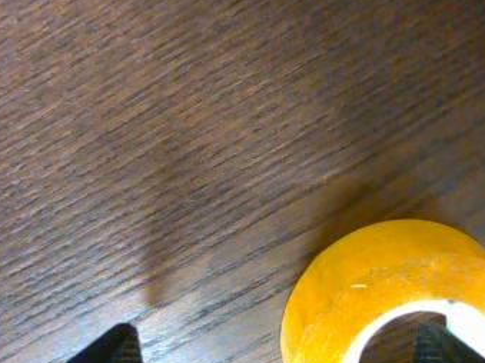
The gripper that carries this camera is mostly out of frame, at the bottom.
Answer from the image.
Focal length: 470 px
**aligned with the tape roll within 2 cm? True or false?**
False

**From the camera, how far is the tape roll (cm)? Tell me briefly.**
Close to 8.8 cm.

